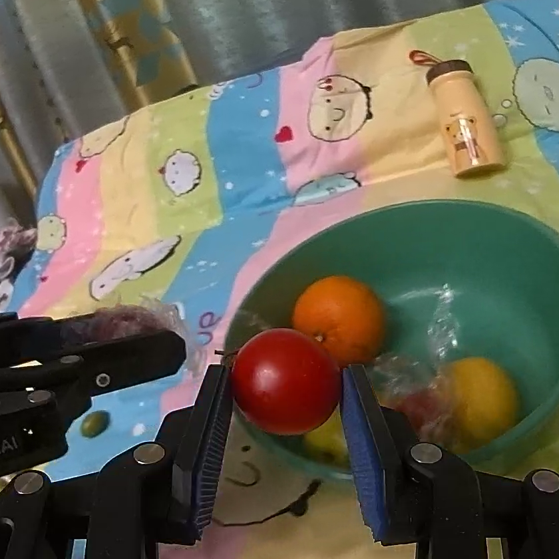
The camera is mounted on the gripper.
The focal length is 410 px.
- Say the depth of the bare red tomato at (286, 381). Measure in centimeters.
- The camera is 11.0 cm from the bare red tomato at (286, 381).
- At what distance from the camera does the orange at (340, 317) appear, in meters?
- I'd estimate 0.261 m.
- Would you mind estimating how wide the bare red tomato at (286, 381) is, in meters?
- 0.031 m wide.
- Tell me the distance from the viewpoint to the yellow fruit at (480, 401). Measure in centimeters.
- About 17.5 cm from the camera.
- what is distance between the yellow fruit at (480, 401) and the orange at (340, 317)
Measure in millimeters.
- About 110 mm apart.
